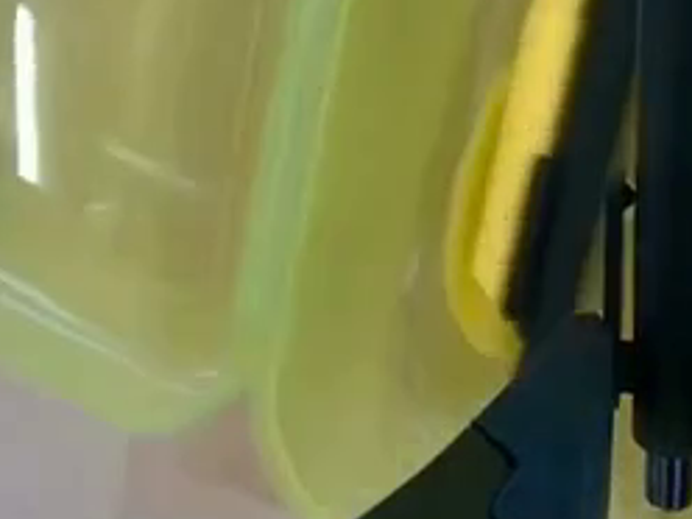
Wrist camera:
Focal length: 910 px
- am i right that point (26,154) is further from camera than point (687,372)
Yes or no?
= yes
- Based on this photo, what's the distance between point (565,500) and point (512,12) in inches? A rough figure will do.
= 5
- From the camera, how far is point (124,481) in inches? A rough figure will do.
= 9
- depth check: point (512,12) vs point (565,500), which is farther
= point (512,12)
- I'm trying to figure out if point (445,124) or point (79,199) is closer to the camera. Which?
= point (445,124)
